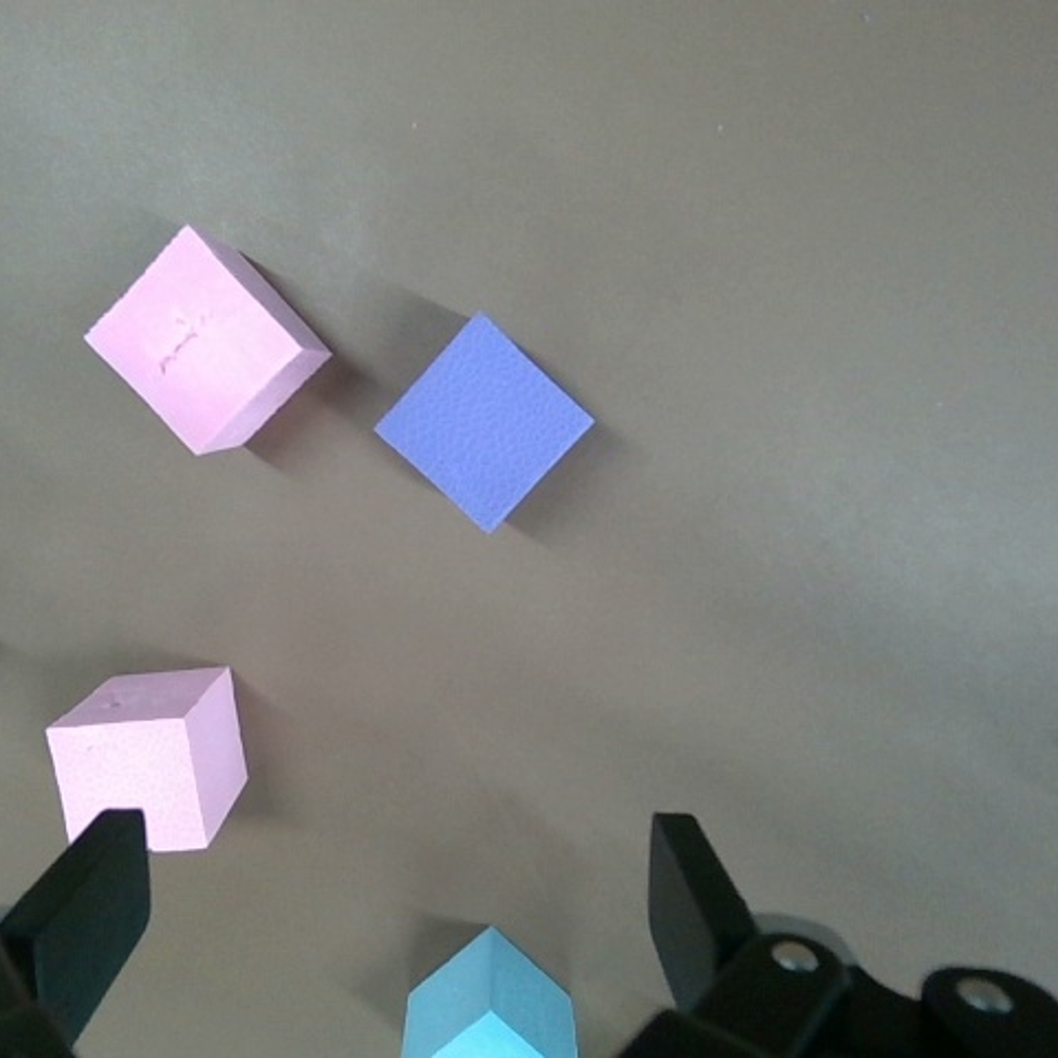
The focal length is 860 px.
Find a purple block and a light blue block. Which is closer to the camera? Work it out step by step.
Purple block: pixel (483, 419), depth ≈ 32.6 cm
Light blue block: pixel (492, 1006), depth ≈ 38.1 cm
Comparison: 32.6 < 38.1
Closer to the camera: purple block
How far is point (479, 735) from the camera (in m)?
0.414
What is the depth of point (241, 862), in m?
0.434
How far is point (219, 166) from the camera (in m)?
0.370
